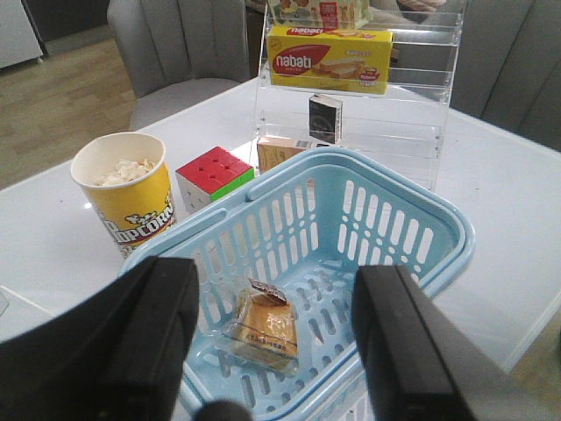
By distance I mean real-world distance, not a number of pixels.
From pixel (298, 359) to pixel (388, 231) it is 0.19 m.
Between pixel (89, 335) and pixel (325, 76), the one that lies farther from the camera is pixel (325, 76).
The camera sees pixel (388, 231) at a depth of 0.52 m.
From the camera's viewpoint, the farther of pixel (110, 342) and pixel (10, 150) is pixel (10, 150).
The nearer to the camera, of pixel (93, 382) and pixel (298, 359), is pixel (93, 382).
